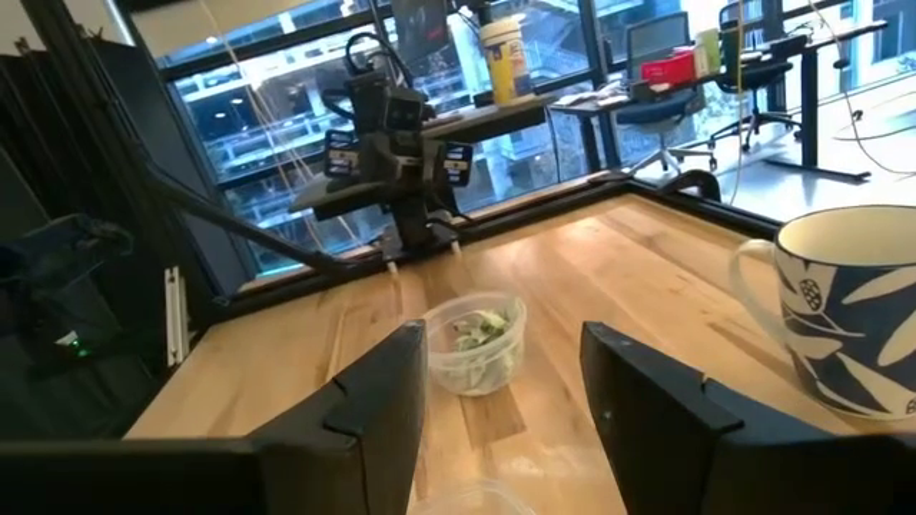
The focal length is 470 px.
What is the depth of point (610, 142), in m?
3.032
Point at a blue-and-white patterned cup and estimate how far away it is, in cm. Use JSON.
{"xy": [869, 324], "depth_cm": 24.5}
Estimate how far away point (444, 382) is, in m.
0.399
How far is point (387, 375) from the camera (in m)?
0.077
